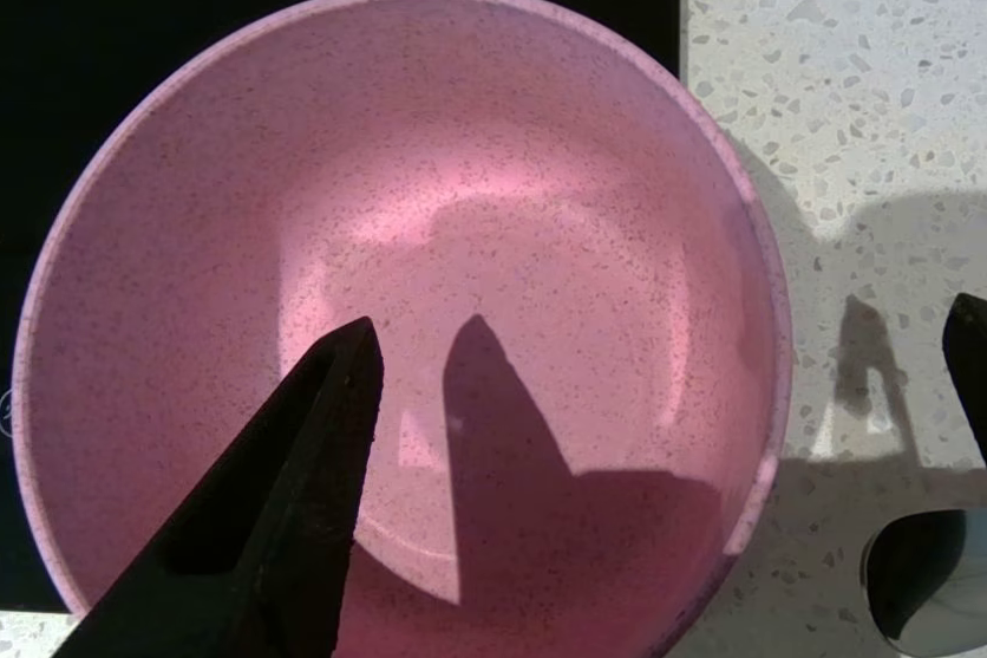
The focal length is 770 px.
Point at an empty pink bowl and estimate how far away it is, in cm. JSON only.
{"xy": [496, 178], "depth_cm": 15.6}
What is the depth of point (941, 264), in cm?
15.6
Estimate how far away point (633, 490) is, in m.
0.148
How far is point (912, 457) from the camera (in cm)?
14.9
